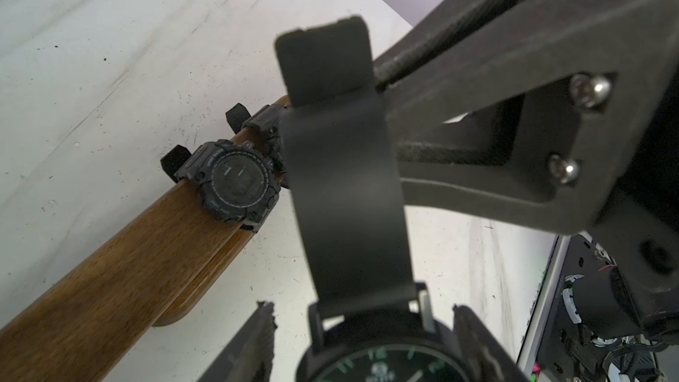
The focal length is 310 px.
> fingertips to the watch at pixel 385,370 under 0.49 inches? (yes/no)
no
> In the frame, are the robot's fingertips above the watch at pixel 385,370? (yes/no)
yes
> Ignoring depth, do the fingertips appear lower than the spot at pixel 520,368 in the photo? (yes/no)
no
